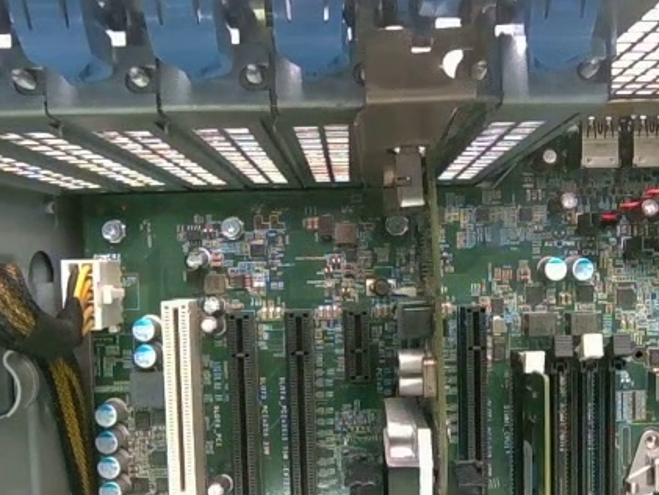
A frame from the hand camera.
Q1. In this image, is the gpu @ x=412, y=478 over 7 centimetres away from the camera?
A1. Yes

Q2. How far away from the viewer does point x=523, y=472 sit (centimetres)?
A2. ~21.3 centimetres

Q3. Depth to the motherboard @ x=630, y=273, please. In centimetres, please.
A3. ~21.7 centimetres

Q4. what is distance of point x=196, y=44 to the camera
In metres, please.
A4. ~0.104 metres

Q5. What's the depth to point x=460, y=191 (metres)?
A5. ~0.222 metres

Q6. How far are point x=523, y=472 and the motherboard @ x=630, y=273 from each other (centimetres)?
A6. ~8.2 centimetres

